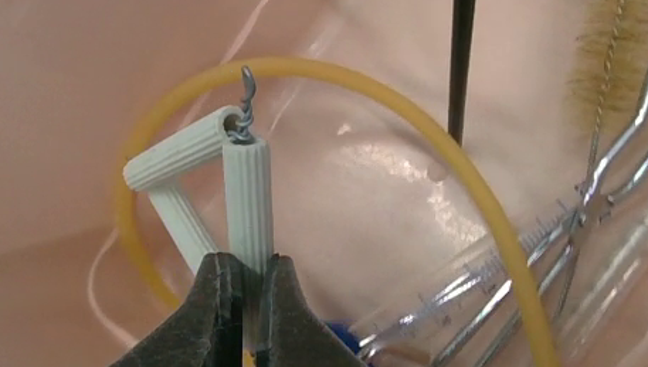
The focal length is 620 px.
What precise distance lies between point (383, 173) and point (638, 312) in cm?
10.7

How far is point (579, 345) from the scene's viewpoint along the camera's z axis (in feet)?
0.730

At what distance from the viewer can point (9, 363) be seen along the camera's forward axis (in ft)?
0.616

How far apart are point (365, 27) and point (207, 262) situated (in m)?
0.177

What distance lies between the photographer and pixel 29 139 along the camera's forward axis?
189 mm

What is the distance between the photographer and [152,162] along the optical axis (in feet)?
0.539

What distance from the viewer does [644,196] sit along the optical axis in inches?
8.66

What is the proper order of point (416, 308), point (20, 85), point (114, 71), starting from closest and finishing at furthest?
point (20, 85) < point (114, 71) < point (416, 308)

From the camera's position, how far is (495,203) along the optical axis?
21.6cm

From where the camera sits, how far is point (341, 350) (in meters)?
0.087

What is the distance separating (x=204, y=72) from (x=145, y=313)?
0.106 meters

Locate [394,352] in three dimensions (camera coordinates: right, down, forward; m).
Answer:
(0.026, 0.062, 0.229)

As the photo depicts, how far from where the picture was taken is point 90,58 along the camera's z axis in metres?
0.193

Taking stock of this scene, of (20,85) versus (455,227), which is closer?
(20,85)

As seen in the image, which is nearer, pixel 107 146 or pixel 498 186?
pixel 107 146

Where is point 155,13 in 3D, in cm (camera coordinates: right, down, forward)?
(-5.7, -5.8, 20.6)

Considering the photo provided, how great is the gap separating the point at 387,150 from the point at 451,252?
51 millimetres

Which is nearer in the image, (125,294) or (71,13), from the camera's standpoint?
(71,13)

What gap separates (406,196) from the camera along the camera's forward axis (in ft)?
0.850

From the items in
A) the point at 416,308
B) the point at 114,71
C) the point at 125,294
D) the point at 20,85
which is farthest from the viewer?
the point at 125,294

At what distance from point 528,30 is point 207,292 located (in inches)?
7.83

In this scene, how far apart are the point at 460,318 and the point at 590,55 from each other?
4.04 inches

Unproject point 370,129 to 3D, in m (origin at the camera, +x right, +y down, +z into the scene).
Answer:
(0.020, -0.023, 0.270)
